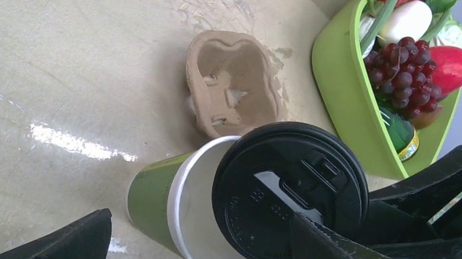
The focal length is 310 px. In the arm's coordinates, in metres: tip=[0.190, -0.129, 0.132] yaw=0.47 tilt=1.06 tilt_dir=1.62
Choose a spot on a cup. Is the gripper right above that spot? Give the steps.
Cup: at (169, 194)
Going straight down, the gripper lands at: (179, 219)
Gap right in the image: about -0.003 m
Gap up in the image: about 0.013 m
Image right, in the arm's axes = (cos(yaw), sin(yaw)) = (cos(0.47), sin(0.47)) = (0.892, 0.453)
Image up, in the arm's axes = (-sin(yaw), cos(yaw)) = (-0.453, 0.892)
Move = gap right * image right + gap up * image up = -0.003 * (0.892, 0.453) + 0.013 * (-0.453, 0.892) = (-0.009, 0.010) m
New position = tip + move = (0.190, -0.129) + (-0.009, 0.010) = (0.181, -0.119) m
Length of the move = sqrt((-0.009)^2 + 0.010^2) = 0.013 m
Lined up (within 0.02 m)? 0.013 < 0.02, so yes
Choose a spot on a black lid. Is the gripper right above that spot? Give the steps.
Black lid: at (287, 168)
Going straight down, the gripper lands at: (179, 219)
Gap right in the image: about 0.043 m
Gap up in the image: about 0.027 m
Image right, in the arm's axes = (cos(yaw), sin(yaw)) = (cos(0.47), sin(0.47)) = (0.892, 0.453)
Image up, in the arm's axes = (-sin(yaw), cos(yaw)) = (-0.453, 0.892)
Move = gap right * image right + gap up * image up = 0.043 * (0.892, 0.453) + 0.027 * (-0.453, 0.892) = (0.026, 0.044) m
New position = tip + move = (0.190, -0.129) + (0.026, 0.044) = (0.216, -0.085) m
Length of the move = sqrt(0.026^2 + 0.044^2) = 0.051 m
Lined up (within 0.02 m)? 0.051 >= 0.02, so no
